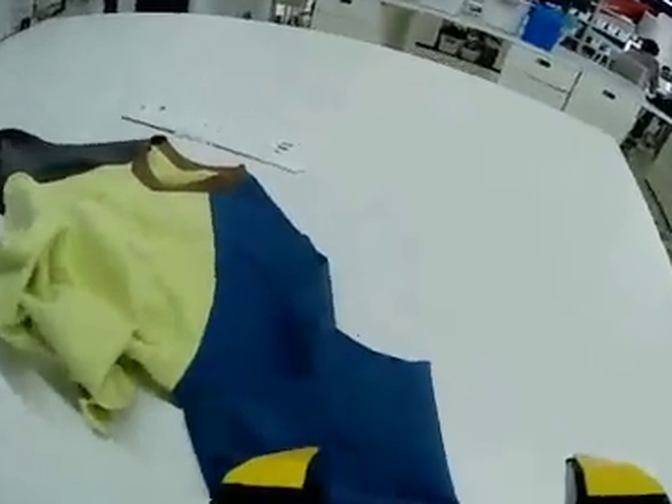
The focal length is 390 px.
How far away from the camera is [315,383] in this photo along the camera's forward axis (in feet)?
0.676

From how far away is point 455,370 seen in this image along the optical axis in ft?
0.763

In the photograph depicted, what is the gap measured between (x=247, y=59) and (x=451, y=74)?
1.400 feet

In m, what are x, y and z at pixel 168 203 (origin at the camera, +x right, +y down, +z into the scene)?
(-0.148, -0.043, 0.314)

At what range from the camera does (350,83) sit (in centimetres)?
59.0

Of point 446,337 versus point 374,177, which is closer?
point 446,337

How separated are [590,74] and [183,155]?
2.047 meters

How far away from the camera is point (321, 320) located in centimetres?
23.2

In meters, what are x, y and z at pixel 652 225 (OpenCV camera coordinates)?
(0.454, -0.048, 0.427)

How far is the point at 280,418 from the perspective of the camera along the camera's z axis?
0.190 m

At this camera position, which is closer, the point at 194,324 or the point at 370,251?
the point at 194,324

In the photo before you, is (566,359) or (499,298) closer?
(566,359)

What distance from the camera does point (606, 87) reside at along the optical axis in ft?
5.101

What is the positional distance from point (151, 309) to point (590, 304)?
35.3 cm

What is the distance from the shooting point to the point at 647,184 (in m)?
2.423

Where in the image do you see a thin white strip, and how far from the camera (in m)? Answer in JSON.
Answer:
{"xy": [212, 140], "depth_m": 0.404}

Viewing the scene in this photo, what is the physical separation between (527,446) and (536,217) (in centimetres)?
26.7

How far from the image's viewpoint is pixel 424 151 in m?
0.447
